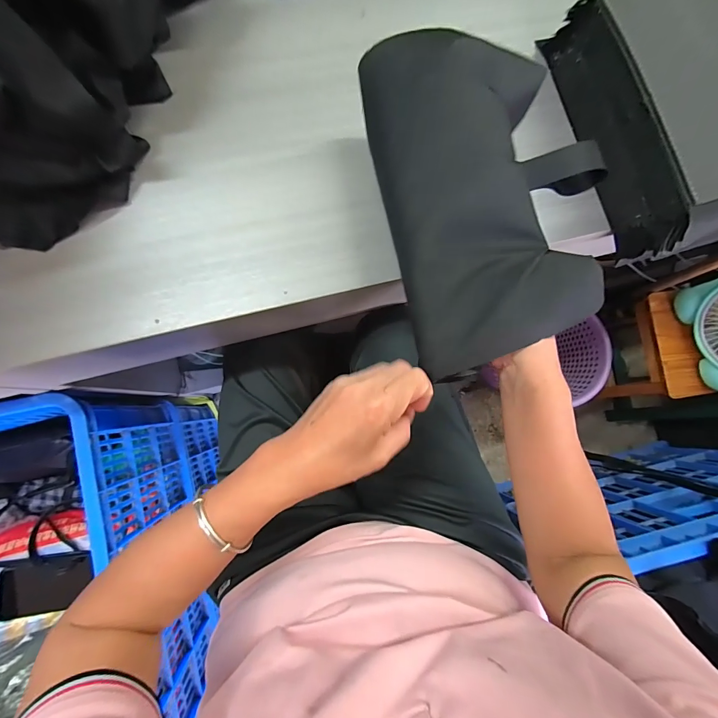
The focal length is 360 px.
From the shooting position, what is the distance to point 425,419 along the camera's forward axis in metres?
0.442

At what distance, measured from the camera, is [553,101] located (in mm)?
436

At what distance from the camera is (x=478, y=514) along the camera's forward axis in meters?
0.425

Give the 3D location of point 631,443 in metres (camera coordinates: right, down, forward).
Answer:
(0.872, 0.271, 1.143)

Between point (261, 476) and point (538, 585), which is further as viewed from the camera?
point (538, 585)

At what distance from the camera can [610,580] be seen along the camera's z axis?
28.5 centimetres

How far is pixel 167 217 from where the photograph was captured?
1.221 ft

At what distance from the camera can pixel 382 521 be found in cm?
42.3

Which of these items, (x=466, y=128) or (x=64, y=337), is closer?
(x=466, y=128)

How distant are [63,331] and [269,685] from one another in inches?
13.85

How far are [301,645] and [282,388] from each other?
0.294 metres

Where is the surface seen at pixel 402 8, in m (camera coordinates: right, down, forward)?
(0.053, -0.420, 0.428)

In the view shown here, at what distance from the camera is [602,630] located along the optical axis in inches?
10.15

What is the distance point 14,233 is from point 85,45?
0.606ft

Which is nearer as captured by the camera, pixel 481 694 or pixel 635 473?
pixel 481 694

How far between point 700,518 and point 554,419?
22.45 inches

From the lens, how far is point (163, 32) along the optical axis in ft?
1.100

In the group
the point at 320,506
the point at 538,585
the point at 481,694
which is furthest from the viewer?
the point at 320,506

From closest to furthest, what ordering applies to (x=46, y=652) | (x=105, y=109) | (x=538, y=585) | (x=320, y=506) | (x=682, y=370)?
(x=46, y=652) < (x=105, y=109) < (x=538, y=585) < (x=320, y=506) < (x=682, y=370)

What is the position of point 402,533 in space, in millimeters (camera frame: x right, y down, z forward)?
(49, 195, 401)

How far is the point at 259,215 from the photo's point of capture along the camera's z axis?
0.383m

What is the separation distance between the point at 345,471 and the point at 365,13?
0.520 metres

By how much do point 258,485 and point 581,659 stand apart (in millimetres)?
249
